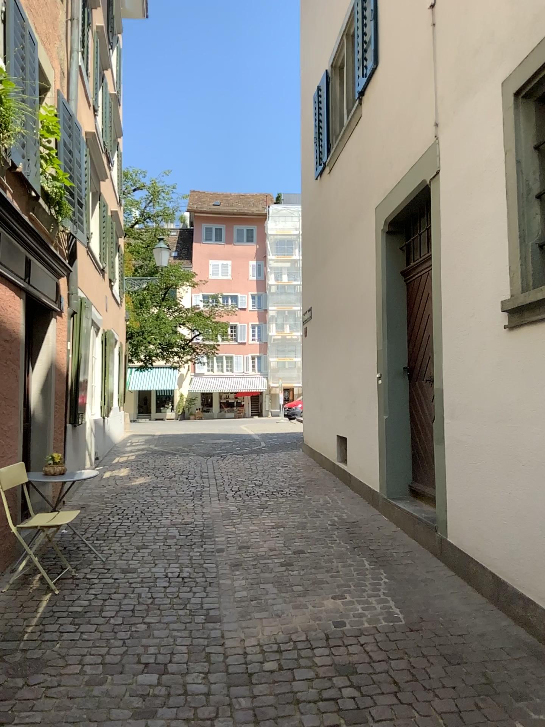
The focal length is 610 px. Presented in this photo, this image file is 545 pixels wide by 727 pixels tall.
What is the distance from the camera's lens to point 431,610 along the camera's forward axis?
364cm

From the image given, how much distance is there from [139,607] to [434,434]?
8.10 feet

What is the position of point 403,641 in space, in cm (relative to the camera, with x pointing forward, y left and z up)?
(323, -69, -150)

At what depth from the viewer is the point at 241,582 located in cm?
418

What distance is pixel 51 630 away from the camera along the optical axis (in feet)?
11.1

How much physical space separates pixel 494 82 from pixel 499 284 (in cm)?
124

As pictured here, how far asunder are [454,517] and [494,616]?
95 cm

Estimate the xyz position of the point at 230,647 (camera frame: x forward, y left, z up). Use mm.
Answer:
(3227, 233, -1524)

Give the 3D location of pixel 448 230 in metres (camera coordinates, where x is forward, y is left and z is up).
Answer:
(4.50, -1.30, 0.97)

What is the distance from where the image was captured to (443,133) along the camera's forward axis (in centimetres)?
456

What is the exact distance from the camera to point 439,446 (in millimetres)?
4633

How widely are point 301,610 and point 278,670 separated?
2.36 ft

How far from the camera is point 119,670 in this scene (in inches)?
116

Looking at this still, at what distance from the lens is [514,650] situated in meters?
3.12

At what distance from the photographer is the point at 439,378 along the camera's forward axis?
4586 millimetres

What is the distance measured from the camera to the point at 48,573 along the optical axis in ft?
14.1
